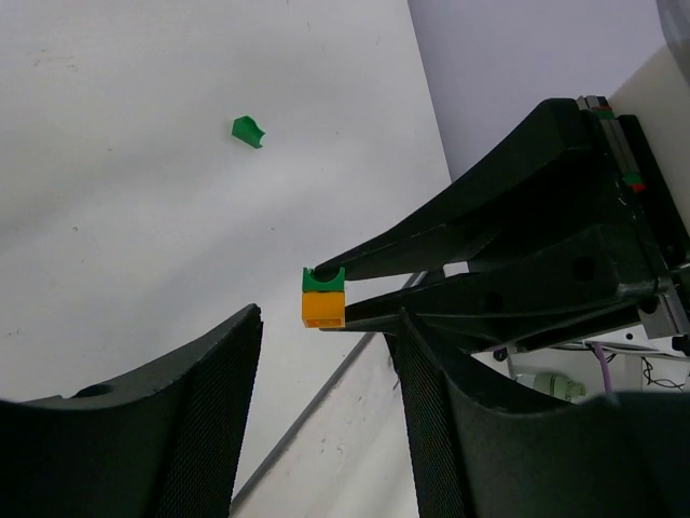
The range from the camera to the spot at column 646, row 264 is 11.2 cm.
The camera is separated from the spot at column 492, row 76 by 68.5 cm.
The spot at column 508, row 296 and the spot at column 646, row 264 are 3.9 cm apart.
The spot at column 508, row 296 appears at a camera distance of 13.8 cm.
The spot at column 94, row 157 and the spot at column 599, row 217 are 31.7 cm apart.
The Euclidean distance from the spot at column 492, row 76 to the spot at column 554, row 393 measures 76.0 cm.
